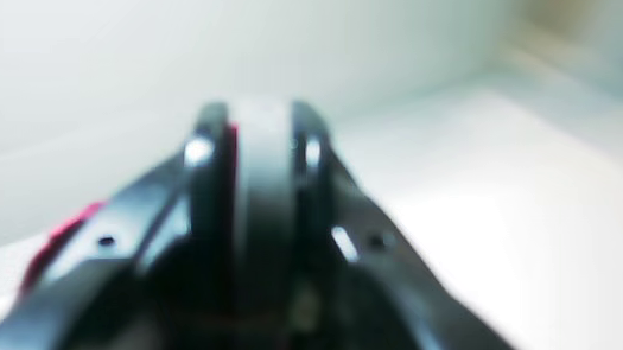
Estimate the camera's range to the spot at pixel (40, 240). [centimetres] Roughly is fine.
The spot at pixel (40, 240) sits about 57 cm away.
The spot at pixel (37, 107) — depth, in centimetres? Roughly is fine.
I'd say 51 cm.
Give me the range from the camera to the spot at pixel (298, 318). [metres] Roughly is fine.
The camera is 0.10 m from the spot at pixel (298, 318).
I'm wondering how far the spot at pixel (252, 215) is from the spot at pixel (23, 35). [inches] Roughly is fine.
It comes to 17 in.
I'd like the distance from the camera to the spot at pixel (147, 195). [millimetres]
It's 96 mm away.
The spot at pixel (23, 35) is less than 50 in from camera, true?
yes
